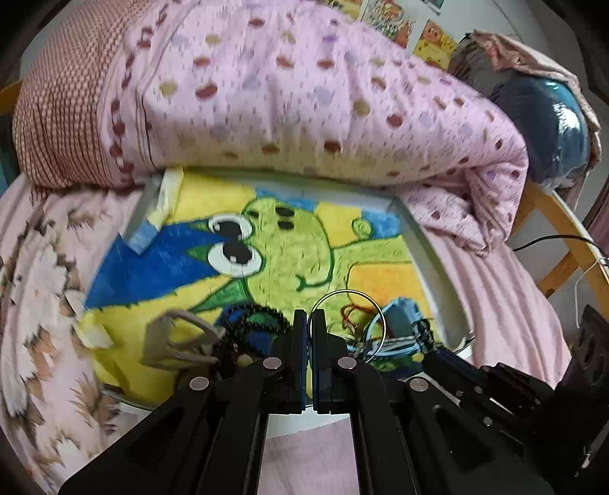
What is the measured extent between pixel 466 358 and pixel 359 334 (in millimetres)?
161

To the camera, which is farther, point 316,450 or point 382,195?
point 382,195

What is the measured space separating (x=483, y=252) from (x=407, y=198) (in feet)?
0.627

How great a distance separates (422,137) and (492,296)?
11.15 inches

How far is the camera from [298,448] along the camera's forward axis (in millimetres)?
128

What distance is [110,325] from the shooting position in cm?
12.0

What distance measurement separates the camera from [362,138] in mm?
214

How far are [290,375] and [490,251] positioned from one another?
472 millimetres

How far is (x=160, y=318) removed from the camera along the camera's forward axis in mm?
118

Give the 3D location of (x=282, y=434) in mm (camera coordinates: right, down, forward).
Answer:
(-17, 130, 134)

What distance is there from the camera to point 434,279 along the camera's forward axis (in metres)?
0.273

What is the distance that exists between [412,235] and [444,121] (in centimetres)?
16.8

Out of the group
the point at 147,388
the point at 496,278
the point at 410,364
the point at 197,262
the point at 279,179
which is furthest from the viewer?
the point at 496,278

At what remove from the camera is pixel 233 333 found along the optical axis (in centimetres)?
15.9

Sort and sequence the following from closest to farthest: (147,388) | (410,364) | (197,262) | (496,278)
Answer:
1. (147,388)
2. (410,364)
3. (197,262)
4. (496,278)

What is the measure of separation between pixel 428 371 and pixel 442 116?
0.267 metres

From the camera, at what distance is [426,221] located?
1.160 feet

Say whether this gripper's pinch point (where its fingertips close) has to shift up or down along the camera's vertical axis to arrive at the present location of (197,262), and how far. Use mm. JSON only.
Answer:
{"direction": "up", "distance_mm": 29}

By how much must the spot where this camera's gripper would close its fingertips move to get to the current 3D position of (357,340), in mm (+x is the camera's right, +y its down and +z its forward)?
(48, 42, 71)

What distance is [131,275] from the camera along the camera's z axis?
0.532 ft

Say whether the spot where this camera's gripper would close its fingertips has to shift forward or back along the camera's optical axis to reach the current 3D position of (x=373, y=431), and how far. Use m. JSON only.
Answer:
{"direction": "back", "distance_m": 0.084}

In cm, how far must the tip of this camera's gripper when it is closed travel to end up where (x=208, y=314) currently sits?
9.7

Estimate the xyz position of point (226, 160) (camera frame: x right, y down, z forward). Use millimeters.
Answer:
(-86, -105, 229)

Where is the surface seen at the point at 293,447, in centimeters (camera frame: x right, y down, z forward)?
(-0.9, 13.8, 12.8)

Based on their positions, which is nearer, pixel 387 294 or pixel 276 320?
pixel 276 320

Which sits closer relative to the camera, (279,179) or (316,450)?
(316,450)

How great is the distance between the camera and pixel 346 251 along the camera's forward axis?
0.899 feet
